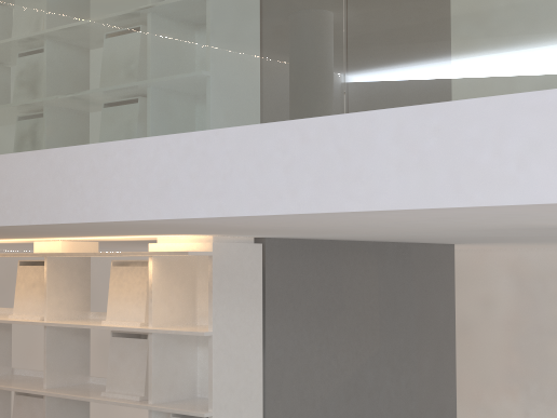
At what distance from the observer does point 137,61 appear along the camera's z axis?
2729 mm

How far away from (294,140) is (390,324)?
3.00 meters

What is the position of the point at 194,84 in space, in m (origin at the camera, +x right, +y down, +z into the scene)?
(-0.23, -0.34, 2.60)

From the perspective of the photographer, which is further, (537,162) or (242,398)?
(242,398)

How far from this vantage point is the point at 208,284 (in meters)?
3.95

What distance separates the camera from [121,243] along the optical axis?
17.9 ft

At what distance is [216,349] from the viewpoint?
12.9ft

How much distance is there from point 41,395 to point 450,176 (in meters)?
3.47

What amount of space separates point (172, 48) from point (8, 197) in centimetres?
71

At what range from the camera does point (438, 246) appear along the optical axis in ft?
18.4

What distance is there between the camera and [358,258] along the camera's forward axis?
4.88m

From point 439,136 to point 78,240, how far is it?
9.72 feet

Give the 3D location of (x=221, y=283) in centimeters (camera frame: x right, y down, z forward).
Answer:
(-24, 31, 399)

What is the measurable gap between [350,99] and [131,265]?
7.99 feet

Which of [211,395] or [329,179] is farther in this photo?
[211,395]

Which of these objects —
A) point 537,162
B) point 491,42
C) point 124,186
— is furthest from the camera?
point 124,186

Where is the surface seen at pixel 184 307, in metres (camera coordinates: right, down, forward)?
(-0.43, 0.44, 4.30)

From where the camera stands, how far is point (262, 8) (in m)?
2.47

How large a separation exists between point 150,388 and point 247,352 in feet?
1.48

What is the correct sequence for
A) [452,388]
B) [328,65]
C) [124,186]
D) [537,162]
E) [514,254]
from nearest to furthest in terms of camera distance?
[537,162] → [328,65] → [124,186] → [452,388] → [514,254]

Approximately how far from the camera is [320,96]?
92.9 inches

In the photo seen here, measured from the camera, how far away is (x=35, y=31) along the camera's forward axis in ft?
9.85
